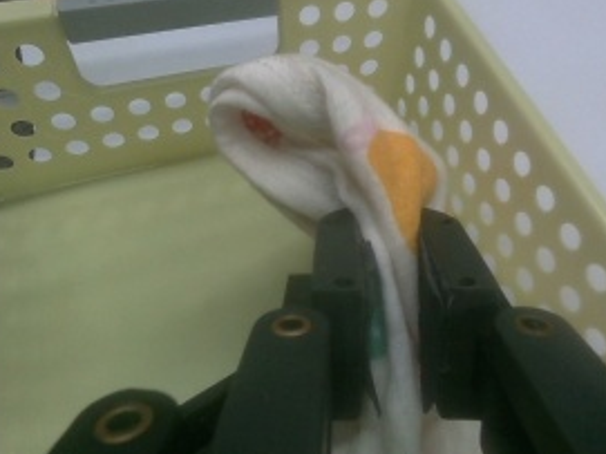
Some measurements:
> Need depth of the spot at pixel (115, 316) from the camera. Use centimetres.
About 20.1cm.
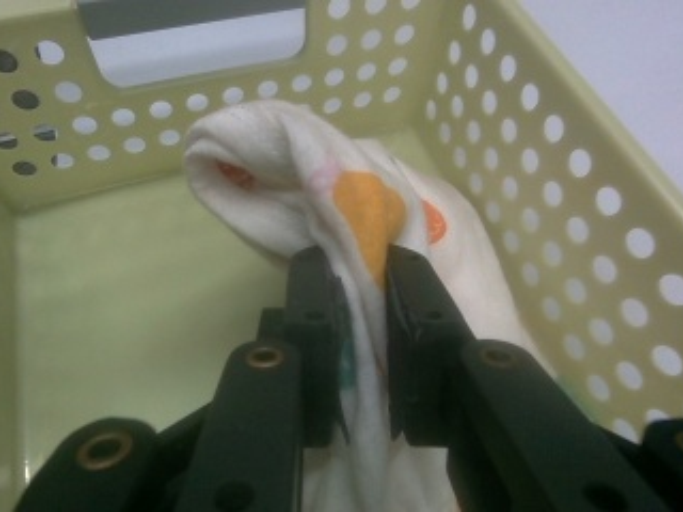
> Need depth of the cloth at (327, 201) from the camera. Use centimetres.
About 9.9cm.
